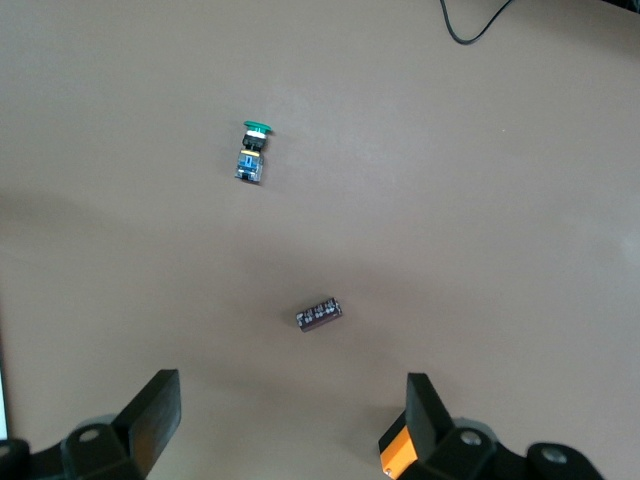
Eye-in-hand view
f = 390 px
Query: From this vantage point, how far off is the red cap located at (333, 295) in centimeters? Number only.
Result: Red cap not found
Query: What's the camera depth reading for the point at (77, 252) in centimeters? Number only.
Result: 57.6
Query: Tell me how far it is between the point at (206, 461) and the green button located at (250, 151). [centimeters] Number only.
Result: 49.4
Query: The point at (359, 48) is how far from the camera in centimeters? Number only.
Result: 52.7
